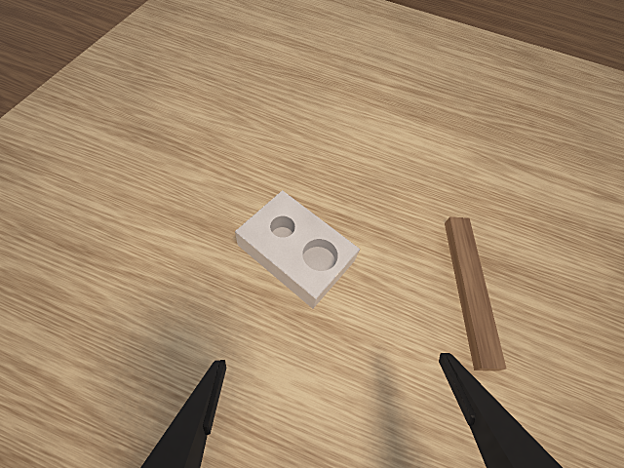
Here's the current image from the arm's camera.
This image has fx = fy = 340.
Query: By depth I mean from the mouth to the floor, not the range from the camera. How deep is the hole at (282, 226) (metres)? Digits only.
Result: 0.015
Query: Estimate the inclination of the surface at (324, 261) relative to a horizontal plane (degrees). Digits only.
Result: 0
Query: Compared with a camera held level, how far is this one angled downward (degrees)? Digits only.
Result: 60
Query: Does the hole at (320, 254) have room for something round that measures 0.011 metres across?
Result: Yes
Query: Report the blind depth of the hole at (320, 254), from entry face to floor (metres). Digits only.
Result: 0.012
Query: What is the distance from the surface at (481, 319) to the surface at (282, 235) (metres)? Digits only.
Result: 0.144
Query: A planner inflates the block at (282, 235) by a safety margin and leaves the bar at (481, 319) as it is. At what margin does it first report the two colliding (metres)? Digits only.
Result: 0.074
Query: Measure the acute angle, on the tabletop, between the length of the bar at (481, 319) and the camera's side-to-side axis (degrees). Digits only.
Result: 89
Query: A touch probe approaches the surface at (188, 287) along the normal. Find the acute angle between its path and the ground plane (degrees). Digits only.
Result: 90
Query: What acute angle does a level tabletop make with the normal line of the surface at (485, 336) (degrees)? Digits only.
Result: 90
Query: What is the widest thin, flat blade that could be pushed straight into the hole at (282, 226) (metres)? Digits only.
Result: 0.017
